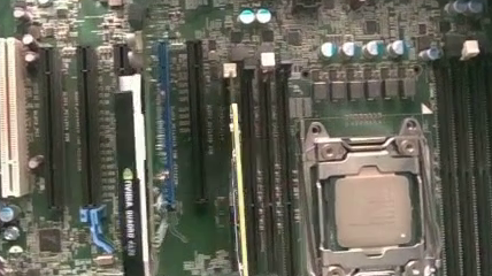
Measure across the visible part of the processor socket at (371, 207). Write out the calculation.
Real size ≈ 7.7 cm
Opposite edges: (302, 213), (435, 203)
Size in pixels = √((435 - 302)² + (213 - 203)²) = 133 px
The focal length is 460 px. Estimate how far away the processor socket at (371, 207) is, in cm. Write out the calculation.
Depth = focal length × real size / size in pixels = 460 × 7.7 / 133 = 26.6 cm
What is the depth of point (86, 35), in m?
0.260
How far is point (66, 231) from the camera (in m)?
0.257
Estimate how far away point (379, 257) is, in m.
0.256
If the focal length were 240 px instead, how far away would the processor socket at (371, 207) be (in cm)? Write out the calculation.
Depth = focal length × real size / size in pixels = 240 × 7.7 / 133 = 13.9 cm
